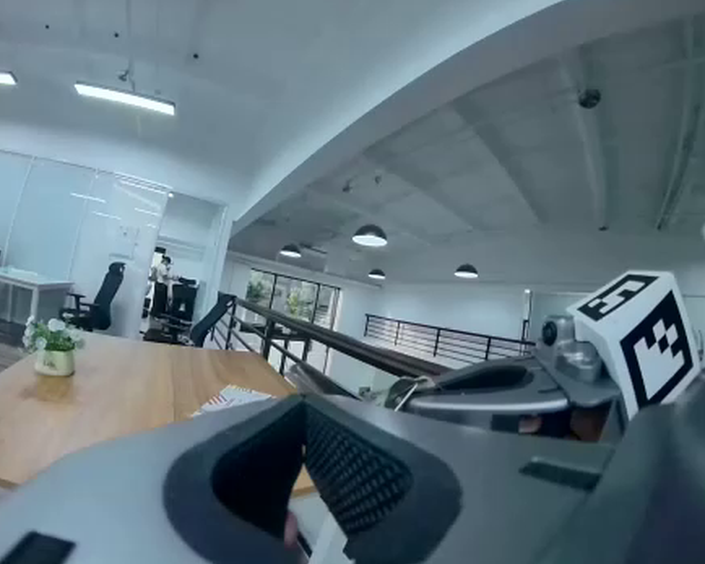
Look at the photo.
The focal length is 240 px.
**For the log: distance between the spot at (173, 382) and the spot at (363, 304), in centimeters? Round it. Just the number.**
602

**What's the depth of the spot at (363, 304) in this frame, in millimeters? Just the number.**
6585

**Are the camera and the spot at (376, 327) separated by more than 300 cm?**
yes

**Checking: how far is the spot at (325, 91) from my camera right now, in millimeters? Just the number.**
1724

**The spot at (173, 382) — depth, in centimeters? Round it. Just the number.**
63

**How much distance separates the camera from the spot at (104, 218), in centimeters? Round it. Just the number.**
214

